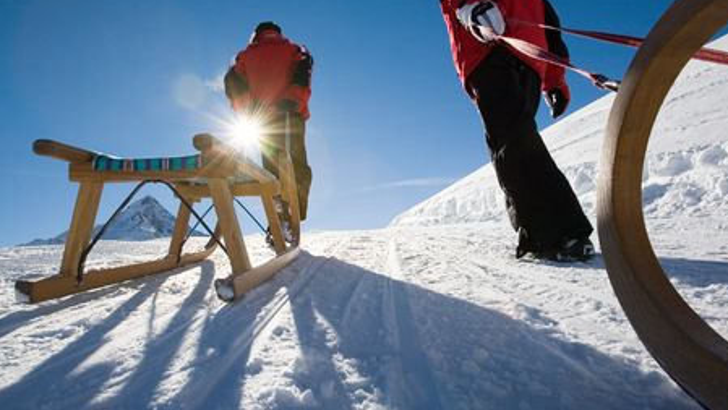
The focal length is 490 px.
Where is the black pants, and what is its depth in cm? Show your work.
Pixel: (524, 154)
Edge pixels: (488, 54), (555, 245)
Size in the image = √((555 − 488)² + (245 − 54)²) = 202 px
Real size ≈ 93.7 cm
Depth = focal length × real size / size in the image = 490 × 93.7 / 202 = 227.3 cm
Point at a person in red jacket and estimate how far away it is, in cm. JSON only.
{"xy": [509, 81], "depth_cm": 228.7}
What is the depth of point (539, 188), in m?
2.18
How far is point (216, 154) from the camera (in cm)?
192.7
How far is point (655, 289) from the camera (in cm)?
81.9
